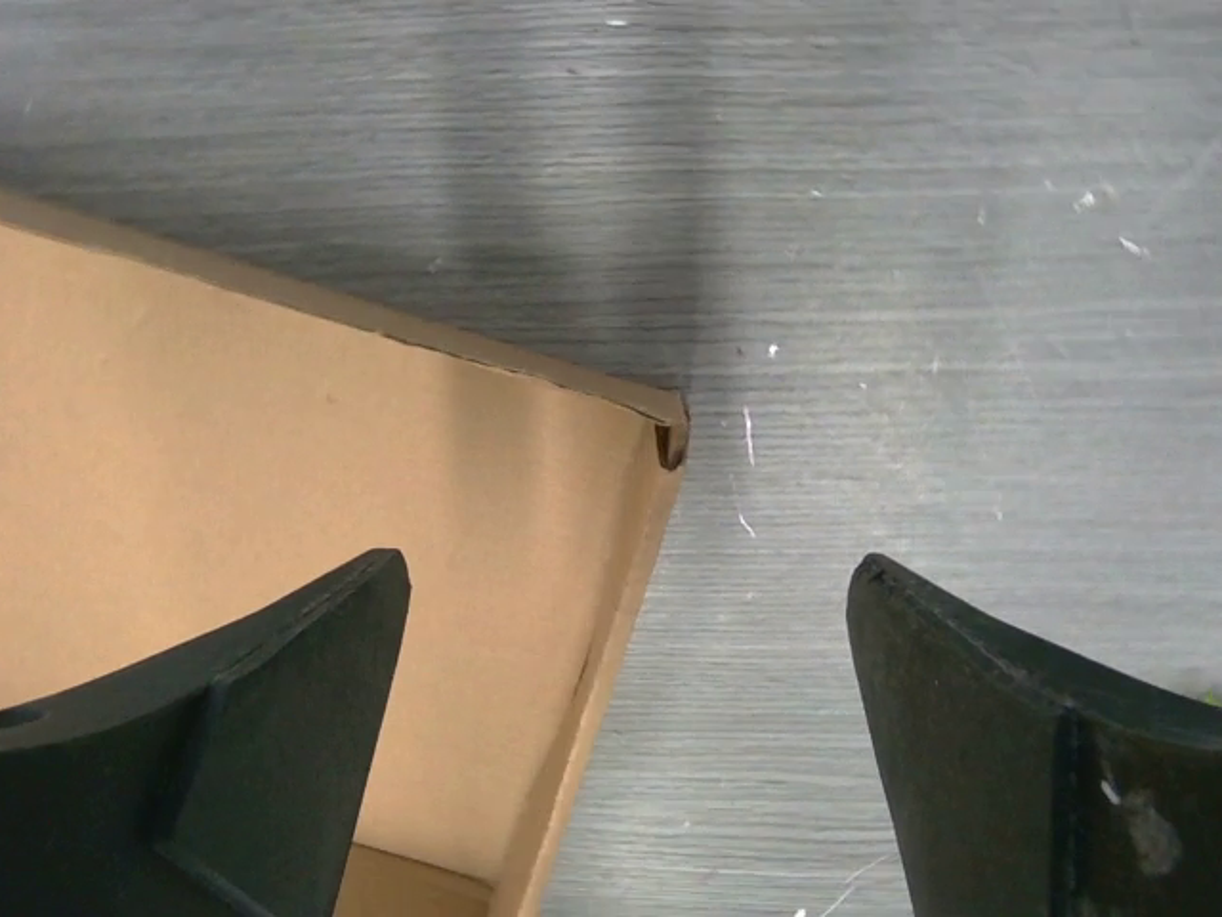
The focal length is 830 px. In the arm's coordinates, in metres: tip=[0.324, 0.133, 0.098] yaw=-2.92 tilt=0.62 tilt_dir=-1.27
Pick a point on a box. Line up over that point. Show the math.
Box: at (149, 425)
Spot straight below the gripper: (644, 456)
Error right in the picture ≈ -0.144 m
Error up in the picture ≈ 0.009 m
Picture right, in the arm's axes = (cos(yaw), sin(yaw)) = (cos(-2.92), sin(-2.92)) = (-0.976, -0.220)
Picture up, in the arm's axes = (-sin(yaw), cos(yaw)) = (0.220, -0.976)
Move = error right × picture right + error up × picture up = -0.144 × (-0.976, -0.220) + 0.009 × (0.220, -0.976) = (0.143, 0.023) m
Target = tip + move = (0.324, 0.133) + (0.143, 0.023) = (0.467, 0.156) m
Distance to move = √(0.143² + 0.023²) = 0.145 m
Lined up before moving (within 0.02 m)? 0.145 ≥ 0.02, so no
